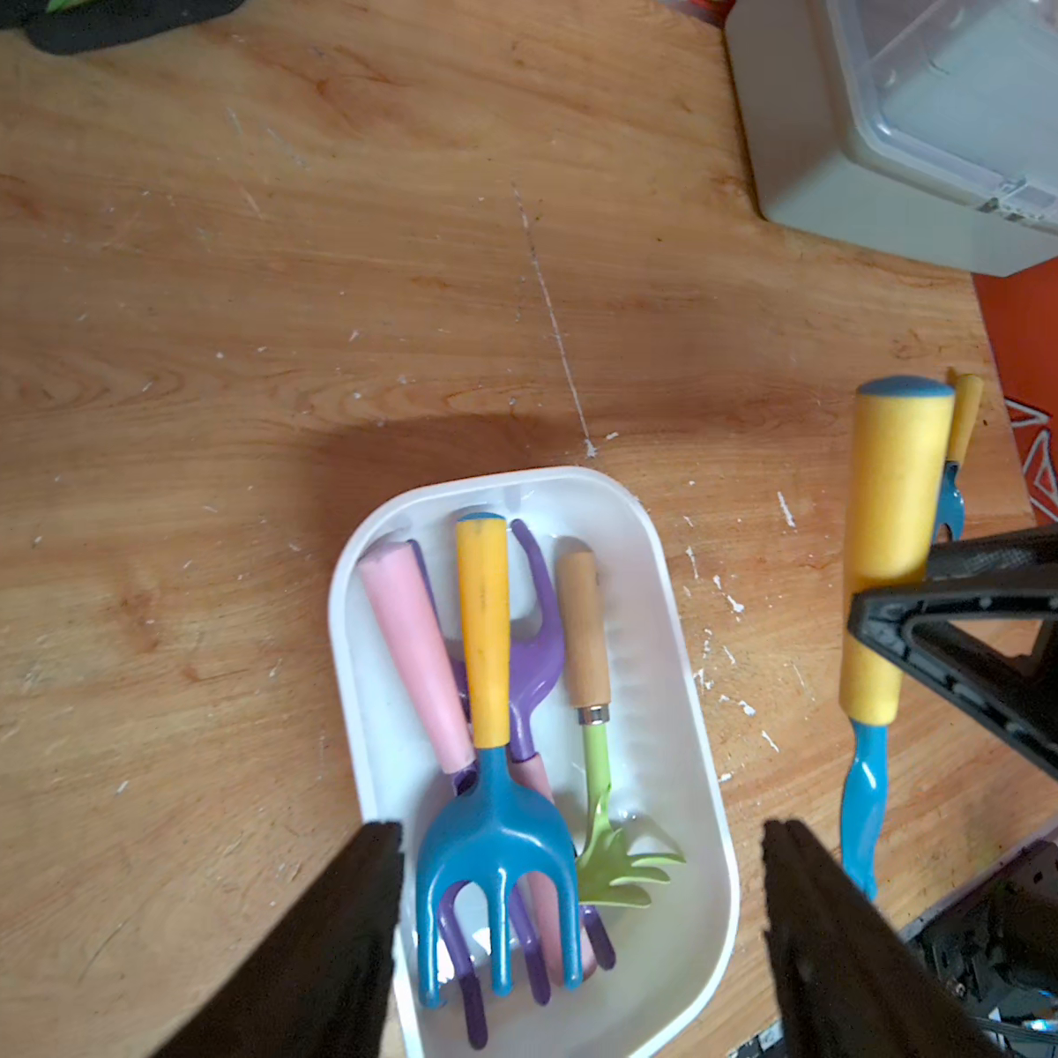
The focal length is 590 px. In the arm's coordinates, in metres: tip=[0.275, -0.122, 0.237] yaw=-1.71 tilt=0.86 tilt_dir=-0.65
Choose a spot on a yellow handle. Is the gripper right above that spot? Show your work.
Yellow handle: pixel (480, 531)
Going straight down, the gripper lands at: (377, 751)
Gap right in the image ~ 0.044 m
Gap up in the image ~ 0.089 m
Image right, in the arm's axes = (cos(yaw), sin(yaw)) = (cos(-1.71), sin(-1.71)) = (-0.139, -0.990)
Image up, in the arm's axes = (-sin(yaw), cos(yaw)) = (0.990, -0.139)
Move = gap right * image right + gap up * image up = 0.044 * (-0.139, -0.990) + 0.089 * (0.990, -0.139) = (0.082, -0.056) m
New position = tip + move = (0.275, -0.122) + (0.082, -0.056) = (0.357, -0.178) m
Distance to move = sqrt(0.082**2 + (-0.056)**2) = 0.099 m
Lined up (within 0.02 m)? 0.099 >= 0.02, so no
